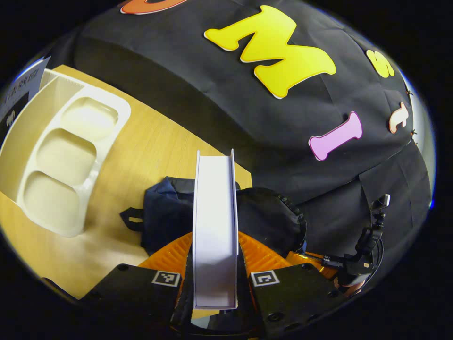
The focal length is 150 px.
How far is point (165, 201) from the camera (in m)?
0.345
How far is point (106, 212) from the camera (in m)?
0.251
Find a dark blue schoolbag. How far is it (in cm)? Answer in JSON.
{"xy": [162, 212], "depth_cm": 33.0}
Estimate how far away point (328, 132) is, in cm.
47.2
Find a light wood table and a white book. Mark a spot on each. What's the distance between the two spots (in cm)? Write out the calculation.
Light wood table: pixel (143, 151), depth ≈ 38.5 cm
White book: pixel (215, 226), depth ≈ 10.8 cm
Difference in the image plane ≈ 23.8 cm
Depth difference = 38.5 - 10.8 = 27.7 cm
Distance = √(difference in the image plane² + depth difference²) = √(23.8² + 27.7²) = 36.5 cm
